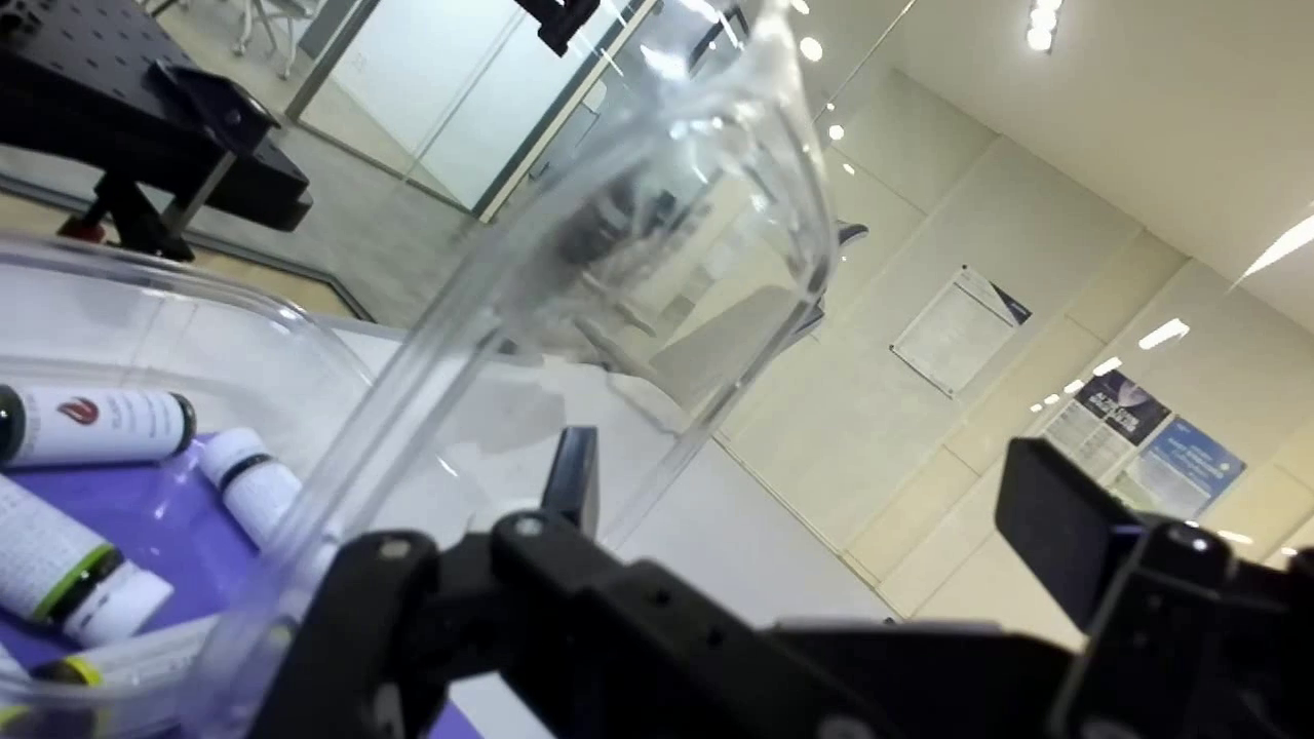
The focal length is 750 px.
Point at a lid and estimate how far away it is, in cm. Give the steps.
Location: (134, 591)
Edges: (96, 587), (139, 629)
Size in the image = sqrt((139 - 96)^2 + (629 - 587)^2) = 60 px
Real size: about 1.5 cm
Depth = focal length * real size / size in the image = 750 * 1.5 / 60 = 18.8 cm
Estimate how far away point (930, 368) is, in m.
4.182
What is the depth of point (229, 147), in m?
0.430
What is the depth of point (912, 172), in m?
4.334
